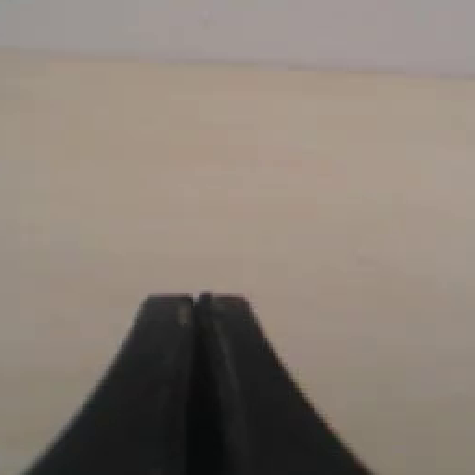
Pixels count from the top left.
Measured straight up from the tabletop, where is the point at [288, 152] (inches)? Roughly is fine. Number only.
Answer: 0
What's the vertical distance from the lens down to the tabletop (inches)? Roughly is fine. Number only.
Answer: 11
